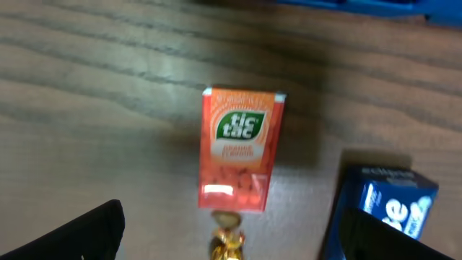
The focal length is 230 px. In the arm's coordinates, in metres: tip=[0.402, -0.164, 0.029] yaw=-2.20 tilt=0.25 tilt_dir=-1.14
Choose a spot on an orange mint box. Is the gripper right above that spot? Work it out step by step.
Orange mint box: pixel (240, 147)
Going straight down, the gripper lands at: (223, 184)
Error right in the picture ≈ 0.008 m
Error up in the picture ≈ 0.022 m
Picture right, in the arm's axes = (cos(yaw), sin(yaw)) = (cos(-2.20), sin(-2.20)) = (-0.589, -0.808)
Picture up, in the arm's axes = (-sin(yaw), cos(yaw)) = (0.808, -0.589)
Move = error right × picture right + error up × picture up = 0.008 × (-0.589, -0.808) + 0.022 × (0.808, -0.589) = (0.013, -0.019) m
Target = tip + move = (0.402, -0.164) + (0.013, -0.019) = (0.415, -0.183) m
Length of the move = √(0.013² + (-0.019)²) = 0.023 m
Lined up (within 0.02 m)? 0.023 ≥ 0.02, so no
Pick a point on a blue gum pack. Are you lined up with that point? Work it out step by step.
Blue gum pack: pixel (382, 198)
Going straight down, the gripper lands at: (223, 184)
Error right in the picture ≈ 0.078 m
Error up in the picture ≈ -0.003 m
Picture right, in the arm's axes = (cos(yaw), sin(yaw)) = (cos(-2.20), sin(-2.20)) = (-0.589, -0.808)
Picture up, in the arm's axes = (-sin(yaw), cos(yaw)) = (0.808, -0.589)
Move = error right × picture right + error up × picture up = 0.078 × (-0.589, -0.808) + (-0.003) × (0.808, -0.589) = (-0.048, -0.061) m
Target = tip + move = (0.402, -0.164) + (-0.048, -0.061) = (0.354, -0.225) m
Length of the move = √((-0.048)² + (-0.061)²) = 0.078 m
Lined up (within 0.02 m)? 0.078 ≥ 0.02, so no
